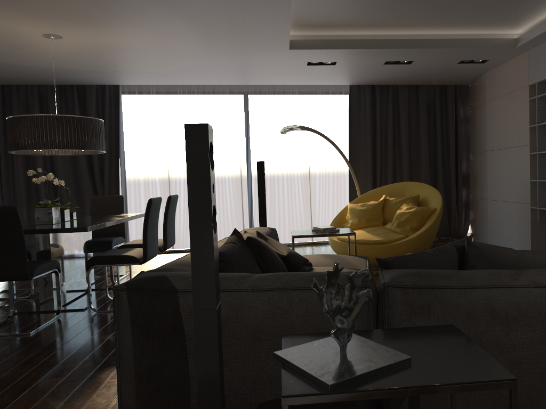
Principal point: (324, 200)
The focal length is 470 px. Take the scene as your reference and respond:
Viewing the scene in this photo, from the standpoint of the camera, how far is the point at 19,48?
4.73 meters

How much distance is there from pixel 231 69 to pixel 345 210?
7.69 ft

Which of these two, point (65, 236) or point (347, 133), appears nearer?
point (65, 236)

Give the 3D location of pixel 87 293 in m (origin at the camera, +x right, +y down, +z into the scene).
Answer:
(-2.41, 0.95, 4.76)

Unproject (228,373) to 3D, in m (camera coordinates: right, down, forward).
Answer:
(-0.37, 0.67, 1.80)

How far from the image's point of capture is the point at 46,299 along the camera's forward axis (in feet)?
13.4

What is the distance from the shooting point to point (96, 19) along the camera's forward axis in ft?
13.1

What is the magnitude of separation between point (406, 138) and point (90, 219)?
4743mm

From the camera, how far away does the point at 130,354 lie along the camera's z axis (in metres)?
1.86

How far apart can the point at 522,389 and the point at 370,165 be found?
5.81m

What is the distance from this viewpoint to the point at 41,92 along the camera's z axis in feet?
22.0

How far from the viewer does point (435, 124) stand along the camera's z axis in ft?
25.0

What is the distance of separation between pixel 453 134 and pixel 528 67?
85.7 inches

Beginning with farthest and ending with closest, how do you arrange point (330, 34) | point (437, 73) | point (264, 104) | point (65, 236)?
point (264, 104) → point (437, 73) → point (330, 34) → point (65, 236)

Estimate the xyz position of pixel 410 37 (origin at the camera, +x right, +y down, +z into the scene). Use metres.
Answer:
(0.99, -1.86, 5.35)

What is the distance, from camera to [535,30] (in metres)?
4.93

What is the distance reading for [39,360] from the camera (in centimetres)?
295

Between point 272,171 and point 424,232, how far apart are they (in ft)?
10.4

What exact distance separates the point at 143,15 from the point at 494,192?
4875 millimetres

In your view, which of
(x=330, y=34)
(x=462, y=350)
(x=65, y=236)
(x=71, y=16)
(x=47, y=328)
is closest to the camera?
(x=462, y=350)

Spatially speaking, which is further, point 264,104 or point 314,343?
point 264,104

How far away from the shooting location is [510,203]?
6.08 m

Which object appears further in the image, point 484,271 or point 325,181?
point 325,181
